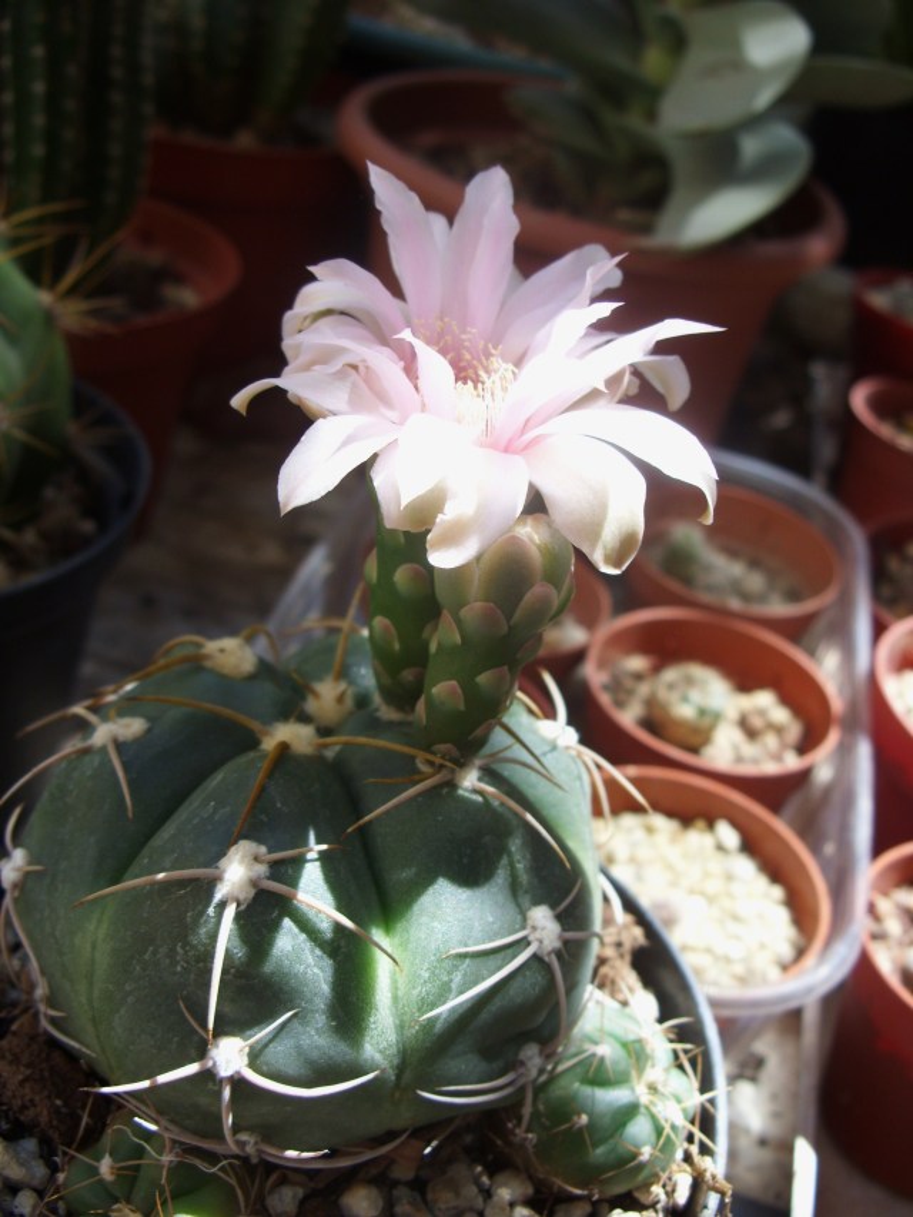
Q1. Depth estimate for the green cactus body at (284, 938), please. Roughly is fine. Say it as you would aloud.
A1. Thirty-two centimetres.

Q2. Give the depth of the plastic tray relative to the camera. Roughly is fine. Say it as you would aloud.
A2. Fifty-one centimetres.

Q3. Not the pixel distance, the real one: how far is the green cactus body at (284, 938) from the spot at (221, 201)? Roughly is fine. Say it as you would aloud.
A3. Thirty-seven centimetres.

Q4. Estimate how far from the lens the spot at (829, 736) is. Roughly is fine. Say it as you would aloud.
A4. Fifty centimetres.

Q5. Camera distance of the spot at (179, 76)? Roughly is fine. Say it as you would aloud.
A5. Sixty-three centimetres.

Q6. The spot at (850, 161) vs the spot at (221, 201): is the first one nearer the camera? (Y/N)
A6. N.

Q7. What's the distance between the spot at (179, 76) and the plastic tray at (813, 802)? Roughly is fine. Say it as you would aloud.
A7. Thirty-two centimetres.

